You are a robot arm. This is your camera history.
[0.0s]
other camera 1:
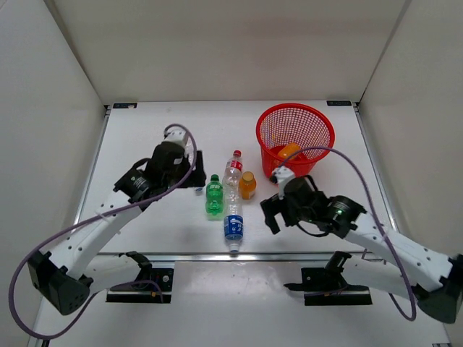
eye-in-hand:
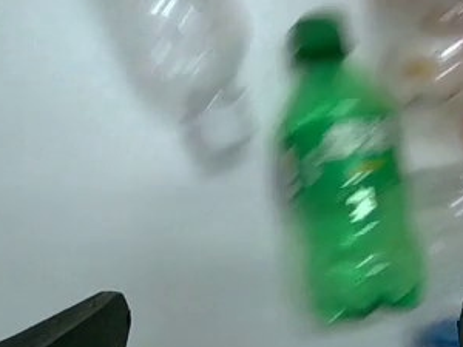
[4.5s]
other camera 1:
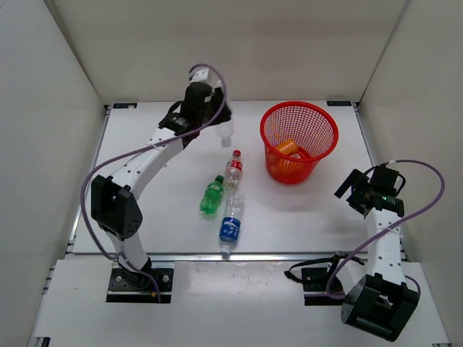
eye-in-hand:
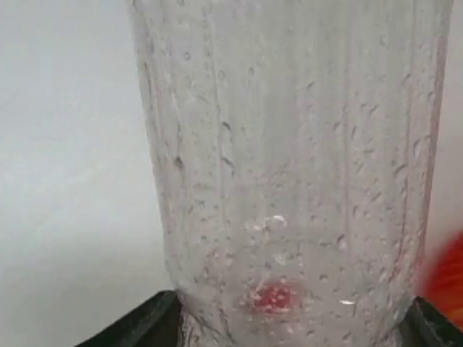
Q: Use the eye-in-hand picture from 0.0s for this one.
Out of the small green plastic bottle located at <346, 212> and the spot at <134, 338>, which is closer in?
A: the small green plastic bottle located at <346, 212>
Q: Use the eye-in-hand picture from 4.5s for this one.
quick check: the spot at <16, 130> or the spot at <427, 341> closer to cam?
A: the spot at <427, 341>
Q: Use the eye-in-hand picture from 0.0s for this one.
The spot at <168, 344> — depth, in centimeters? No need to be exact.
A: 33 cm
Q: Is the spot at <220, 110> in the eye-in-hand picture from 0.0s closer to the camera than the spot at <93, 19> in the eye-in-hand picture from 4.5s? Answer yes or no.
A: yes
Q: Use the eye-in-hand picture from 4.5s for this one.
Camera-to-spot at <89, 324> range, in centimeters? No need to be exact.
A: 37 cm
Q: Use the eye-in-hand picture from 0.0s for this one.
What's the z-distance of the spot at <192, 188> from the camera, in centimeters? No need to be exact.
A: 34 cm
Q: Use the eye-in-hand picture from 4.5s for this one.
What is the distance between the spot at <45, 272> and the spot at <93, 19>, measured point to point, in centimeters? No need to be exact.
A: 16 cm
